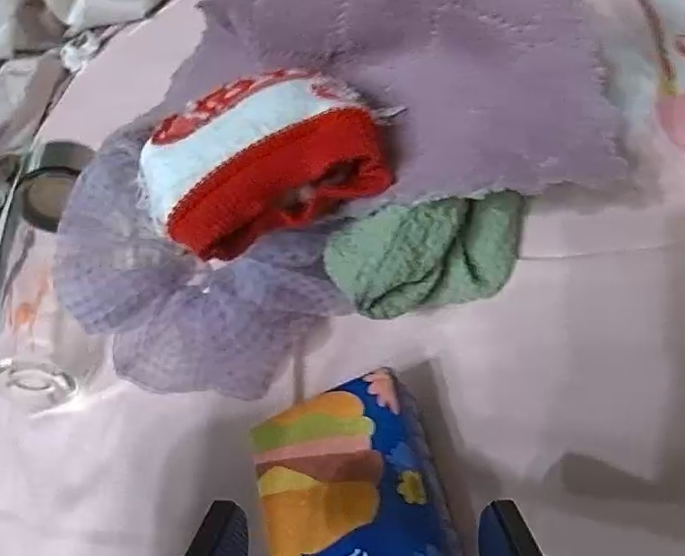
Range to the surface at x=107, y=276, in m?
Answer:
roughly 0.186 m
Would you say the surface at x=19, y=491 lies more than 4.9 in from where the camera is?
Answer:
yes
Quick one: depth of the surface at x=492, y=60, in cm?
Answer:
roughly 15.3 cm
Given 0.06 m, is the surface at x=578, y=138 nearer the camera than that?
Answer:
no
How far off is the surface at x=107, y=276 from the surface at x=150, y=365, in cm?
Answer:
roughly 3.8 cm
